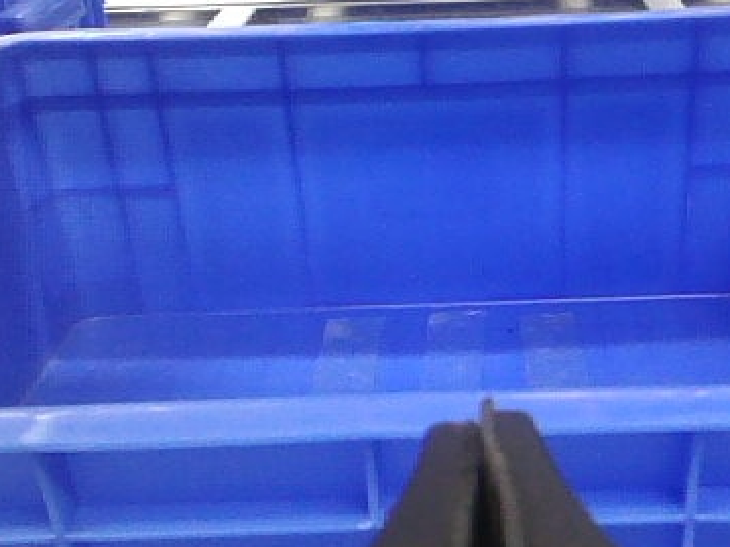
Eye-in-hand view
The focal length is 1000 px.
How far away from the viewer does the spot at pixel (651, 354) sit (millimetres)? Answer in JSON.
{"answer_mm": 497}
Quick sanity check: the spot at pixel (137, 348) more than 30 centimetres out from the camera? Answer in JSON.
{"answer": true}
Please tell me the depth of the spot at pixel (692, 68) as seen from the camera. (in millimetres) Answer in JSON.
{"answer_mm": 477}
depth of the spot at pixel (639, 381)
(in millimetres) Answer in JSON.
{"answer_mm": 481}
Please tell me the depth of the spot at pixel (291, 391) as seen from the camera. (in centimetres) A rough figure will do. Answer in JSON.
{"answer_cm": 50}
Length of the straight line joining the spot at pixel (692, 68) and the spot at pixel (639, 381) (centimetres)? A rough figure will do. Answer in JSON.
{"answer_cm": 16}
